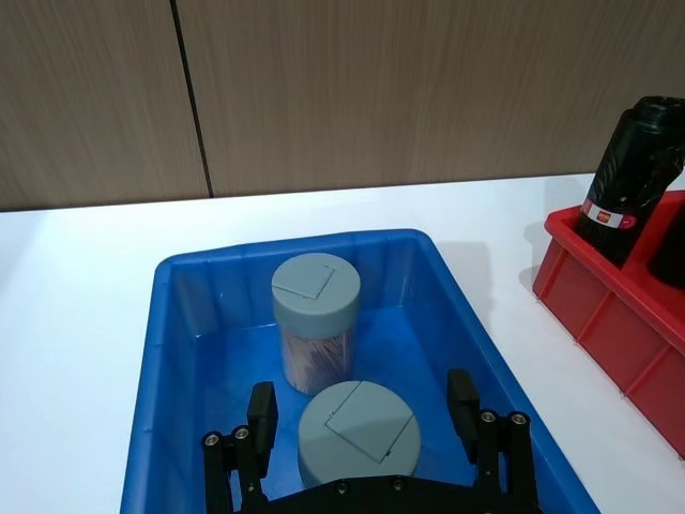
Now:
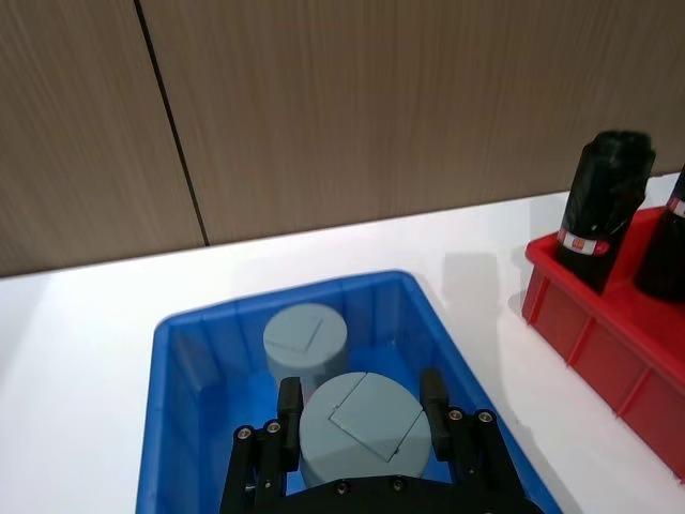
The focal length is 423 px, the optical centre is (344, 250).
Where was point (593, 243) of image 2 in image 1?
[619, 217]
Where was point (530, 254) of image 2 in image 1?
[549, 225]
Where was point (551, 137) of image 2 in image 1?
[575, 115]
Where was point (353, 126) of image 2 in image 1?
[374, 83]
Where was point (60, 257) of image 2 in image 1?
[58, 195]
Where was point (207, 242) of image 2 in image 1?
[211, 193]
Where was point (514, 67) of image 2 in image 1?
[546, 35]
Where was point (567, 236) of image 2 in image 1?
[593, 207]
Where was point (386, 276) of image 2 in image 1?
[402, 234]
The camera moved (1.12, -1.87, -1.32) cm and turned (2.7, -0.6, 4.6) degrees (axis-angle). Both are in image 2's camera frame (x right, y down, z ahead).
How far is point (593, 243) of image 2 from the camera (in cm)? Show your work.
In image 1: (619, 217)
Lens distortion: small
Without the rotation = (619, 217) rotated by (-2.7, 0.6, -4.6) degrees = (622, 215)
Parallax in x = 622 − 593 = 29 px
Pixels from centre = 622 − 344 = 278 px
Depth = (focal length × move right − pixels from centre × move ahead) ÷ parallax = (423 × 1.12 − 278 × (-1.32)) ÷ 29 = (473.76 − (-366.96)) ÷ 29 = 840.72 ÷ 29 = 29.0 cm
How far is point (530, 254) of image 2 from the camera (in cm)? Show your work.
In image 1: (549, 225)
Lens distortion: small
Without the rotation = (549, 225) rotated by (-2.7, 0.6, -4.6) degrees = (552, 228)
Parallax in y = 228 − 254 = -26 px
Pixels from centre = 228 − 250 = -22 px
Depth = (focal length × move down − pixels from centre × move ahead) ÷ parallax = (423 × (-1.87) − (-22) × (-1.32)) ÷ (-26) = (-791.01 − 29.04) ÷ (-26) = -820.05 ÷ (-26) = 31.5 cm
